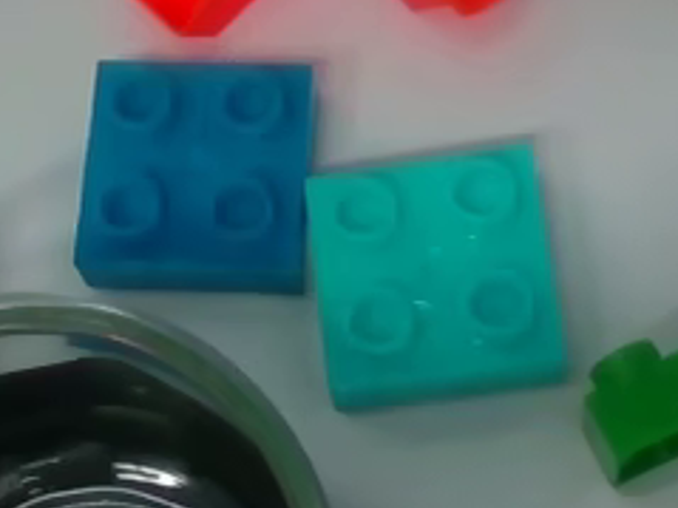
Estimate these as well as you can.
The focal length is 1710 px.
breadth of the teal block seen at [432, 268]:
0.031 metres
